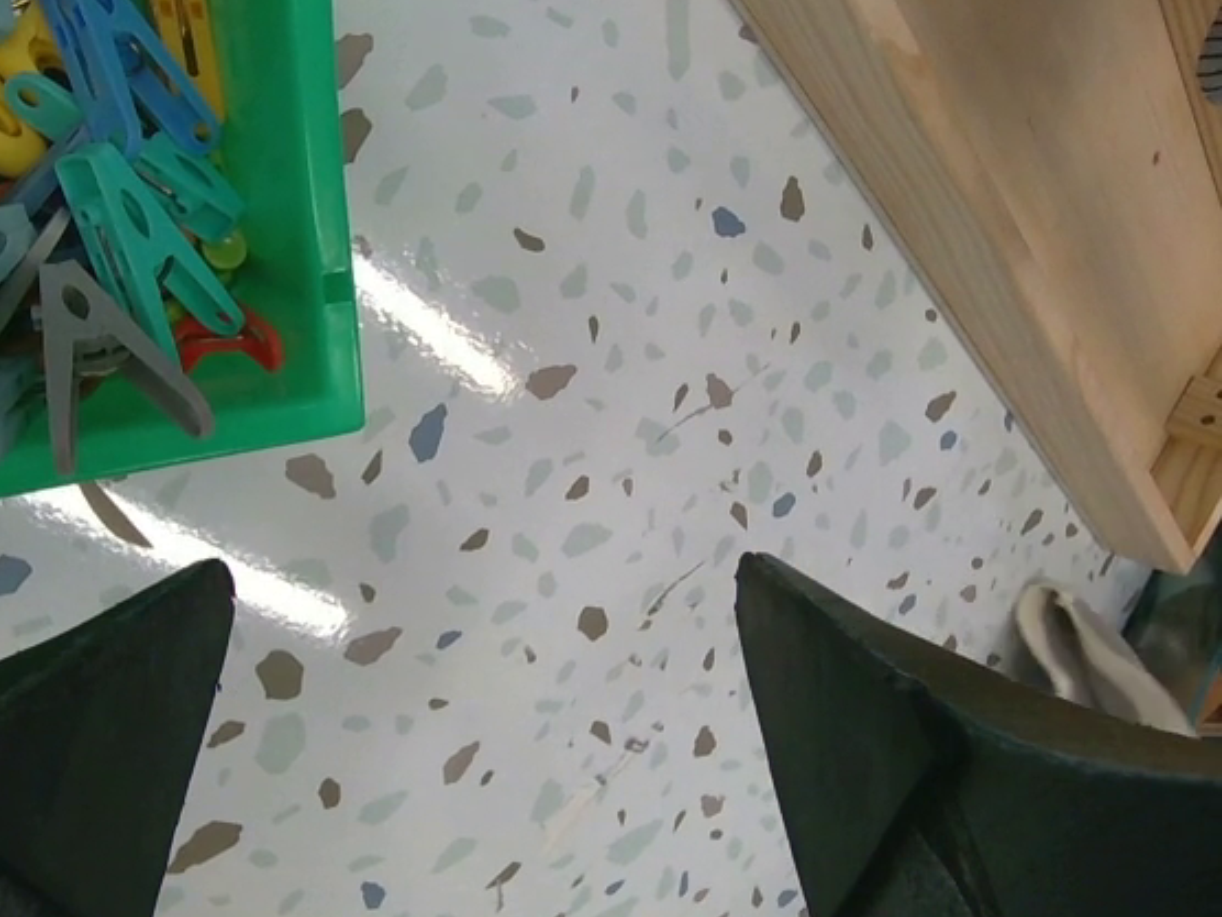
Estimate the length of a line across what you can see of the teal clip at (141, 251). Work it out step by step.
Physical span ≈ 2.0 cm
Edge pixels: (102, 281), (174, 227)
Span in the image = √((174 − 102)² + (281 − 227)²) = 90 px
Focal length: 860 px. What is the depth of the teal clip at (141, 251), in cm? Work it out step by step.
Depth = focal length × physical span ÷ span in the image = 860 × 2.0 ÷ 90 = 19.1 cm
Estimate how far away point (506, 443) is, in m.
0.33
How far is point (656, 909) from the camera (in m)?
0.45
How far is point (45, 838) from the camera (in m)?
0.09
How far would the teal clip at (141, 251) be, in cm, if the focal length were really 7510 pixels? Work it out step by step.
Depth = focal length × physical span ÷ span in the image = 7510 × 2.0 ÷ 90 = 166.9 cm
